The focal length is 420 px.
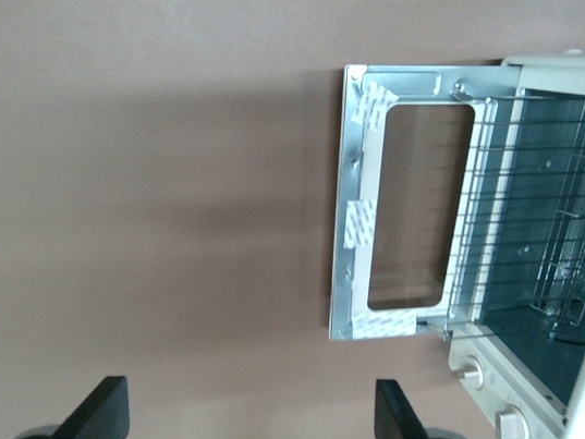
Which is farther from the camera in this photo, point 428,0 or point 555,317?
point 555,317

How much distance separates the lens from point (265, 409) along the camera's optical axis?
21.12 inches

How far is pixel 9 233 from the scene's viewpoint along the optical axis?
0.400 meters

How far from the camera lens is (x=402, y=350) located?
54.2 cm

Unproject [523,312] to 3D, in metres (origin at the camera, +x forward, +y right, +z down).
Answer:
(0.504, 0.279, 0.112)

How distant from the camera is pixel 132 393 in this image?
0.491 meters

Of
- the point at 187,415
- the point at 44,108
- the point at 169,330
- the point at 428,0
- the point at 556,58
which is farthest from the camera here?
the point at 187,415

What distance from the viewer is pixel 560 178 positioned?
0.444 m

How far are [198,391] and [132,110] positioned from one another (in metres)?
0.337

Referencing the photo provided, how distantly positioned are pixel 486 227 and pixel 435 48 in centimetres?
19.0

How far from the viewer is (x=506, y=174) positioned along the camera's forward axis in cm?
42.8

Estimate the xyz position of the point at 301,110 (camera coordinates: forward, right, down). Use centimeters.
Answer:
(41.0, 0.8, -10.5)

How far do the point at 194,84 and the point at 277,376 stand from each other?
1.166ft

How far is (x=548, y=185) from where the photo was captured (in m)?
0.445

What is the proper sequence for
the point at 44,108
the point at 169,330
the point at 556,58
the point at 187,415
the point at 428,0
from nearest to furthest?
the point at 556,58, the point at 44,108, the point at 428,0, the point at 169,330, the point at 187,415

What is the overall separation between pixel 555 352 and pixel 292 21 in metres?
0.427

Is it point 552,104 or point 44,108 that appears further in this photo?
point 552,104

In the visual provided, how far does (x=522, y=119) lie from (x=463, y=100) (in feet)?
0.217

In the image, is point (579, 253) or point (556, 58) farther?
point (579, 253)

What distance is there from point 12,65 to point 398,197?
38.3 cm

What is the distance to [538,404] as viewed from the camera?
14.69 inches

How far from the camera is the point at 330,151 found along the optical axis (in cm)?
43.0

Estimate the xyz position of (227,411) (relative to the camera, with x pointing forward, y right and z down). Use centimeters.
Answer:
(52.7, -8.4, 24.6)
